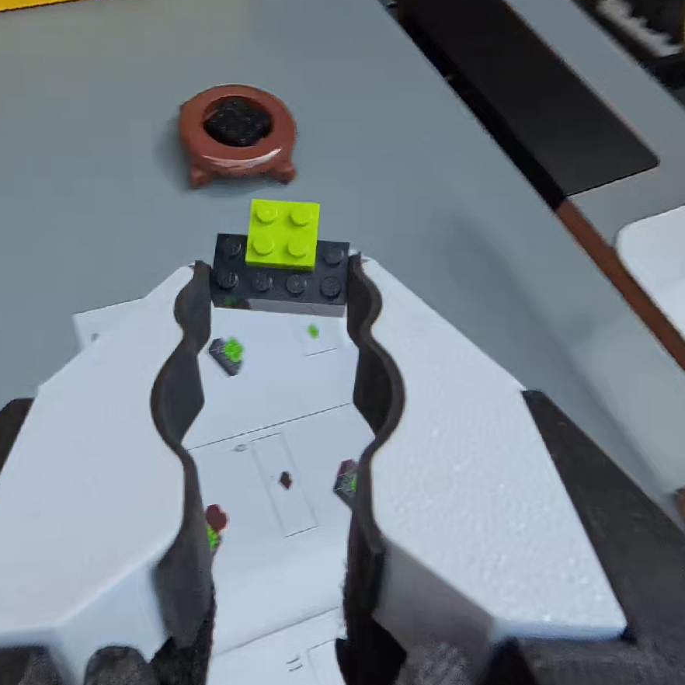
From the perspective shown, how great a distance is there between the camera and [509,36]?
53.9 cm

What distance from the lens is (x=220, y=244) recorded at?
0.146 meters

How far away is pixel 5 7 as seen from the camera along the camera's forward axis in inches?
17.45

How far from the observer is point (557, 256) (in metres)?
0.428

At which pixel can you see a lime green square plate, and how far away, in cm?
[283,235], 14.4 cm

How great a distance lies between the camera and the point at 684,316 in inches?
16.44

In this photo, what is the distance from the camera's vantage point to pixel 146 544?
0.231 feet

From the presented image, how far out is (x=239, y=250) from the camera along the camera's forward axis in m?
0.145

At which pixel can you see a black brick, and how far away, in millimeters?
[280,282], 145 millimeters

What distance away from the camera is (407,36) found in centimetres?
53.9

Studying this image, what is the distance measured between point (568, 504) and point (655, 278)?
39.5cm

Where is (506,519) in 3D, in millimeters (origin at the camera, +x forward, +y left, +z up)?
(77, -19, -21)

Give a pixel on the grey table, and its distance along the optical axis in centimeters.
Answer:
(26, 96), 41.3 centimeters

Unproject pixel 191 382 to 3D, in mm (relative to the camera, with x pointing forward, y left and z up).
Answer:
(104, 26, -6)
